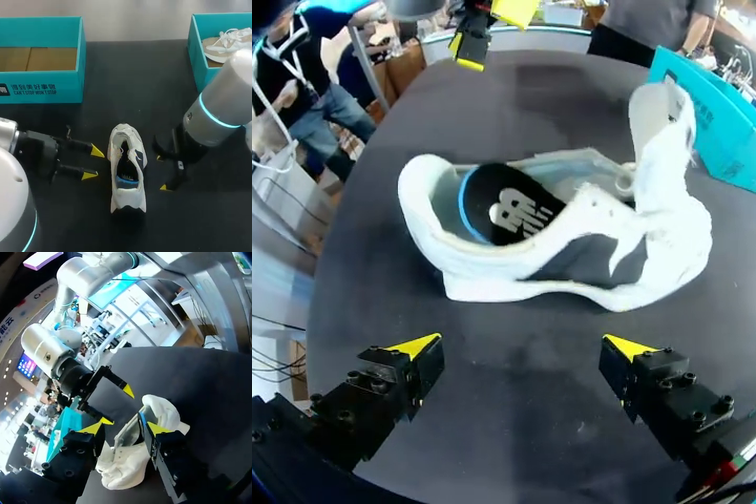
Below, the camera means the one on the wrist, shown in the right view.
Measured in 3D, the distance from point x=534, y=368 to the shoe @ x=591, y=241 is 5 inches.
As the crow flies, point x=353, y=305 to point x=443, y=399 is 6 inches.
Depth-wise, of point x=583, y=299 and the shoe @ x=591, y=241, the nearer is the shoe @ x=591, y=241.
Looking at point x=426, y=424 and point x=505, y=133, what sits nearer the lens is point x=426, y=424.
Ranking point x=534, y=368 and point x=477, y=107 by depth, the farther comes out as point x=477, y=107.
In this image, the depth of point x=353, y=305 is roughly 9 inches.
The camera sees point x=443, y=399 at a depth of 7 inches.
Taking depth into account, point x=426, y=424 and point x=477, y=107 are 18 inches apart.
